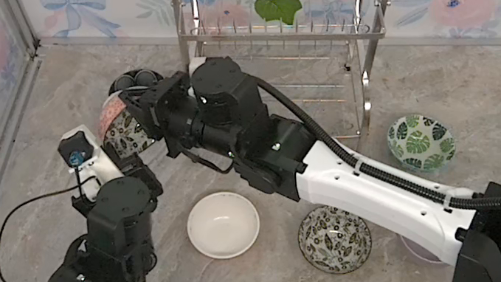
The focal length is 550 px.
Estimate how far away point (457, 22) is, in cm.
123.6
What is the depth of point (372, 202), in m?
0.558
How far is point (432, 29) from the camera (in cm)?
125.8
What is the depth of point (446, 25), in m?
1.247
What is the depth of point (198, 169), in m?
1.025
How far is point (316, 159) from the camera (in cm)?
58.9
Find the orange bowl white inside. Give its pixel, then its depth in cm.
(223, 224), 93.1 cm
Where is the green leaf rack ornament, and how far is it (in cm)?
(282, 4), 90.3 cm
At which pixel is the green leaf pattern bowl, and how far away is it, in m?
(419, 141), 1.054 m
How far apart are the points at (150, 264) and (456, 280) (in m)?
0.342
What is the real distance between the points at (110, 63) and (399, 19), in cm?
64.6
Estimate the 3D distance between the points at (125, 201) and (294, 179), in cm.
18.2
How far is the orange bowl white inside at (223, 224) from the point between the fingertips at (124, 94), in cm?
30.8
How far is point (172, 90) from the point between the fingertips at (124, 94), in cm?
10.9
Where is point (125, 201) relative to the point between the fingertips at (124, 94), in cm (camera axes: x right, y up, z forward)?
4.2, -11.6, -16.5
